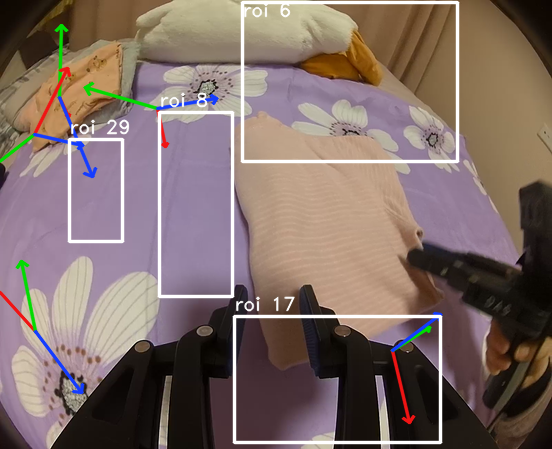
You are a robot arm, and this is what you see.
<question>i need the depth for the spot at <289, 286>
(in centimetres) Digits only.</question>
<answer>13.7</answer>
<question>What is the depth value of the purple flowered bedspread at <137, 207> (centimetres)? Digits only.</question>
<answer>18.7</answer>
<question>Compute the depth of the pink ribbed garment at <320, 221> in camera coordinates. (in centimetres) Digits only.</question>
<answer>17.3</answer>
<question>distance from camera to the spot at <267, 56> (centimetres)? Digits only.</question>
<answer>32.7</answer>
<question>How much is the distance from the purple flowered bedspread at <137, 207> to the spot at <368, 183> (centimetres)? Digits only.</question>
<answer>24.6</answer>
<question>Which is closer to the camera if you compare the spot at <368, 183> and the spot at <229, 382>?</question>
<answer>spot at <229, 382></answer>
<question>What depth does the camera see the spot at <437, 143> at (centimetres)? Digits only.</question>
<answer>44.1</answer>
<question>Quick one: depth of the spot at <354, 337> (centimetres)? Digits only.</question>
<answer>7.3</answer>
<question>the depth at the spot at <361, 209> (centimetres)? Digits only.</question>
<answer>19.0</answer>
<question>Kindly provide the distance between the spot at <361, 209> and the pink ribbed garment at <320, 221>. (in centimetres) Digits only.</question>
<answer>5.0</answer>
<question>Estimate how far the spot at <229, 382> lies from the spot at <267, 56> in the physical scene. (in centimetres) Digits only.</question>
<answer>52.1</answer>
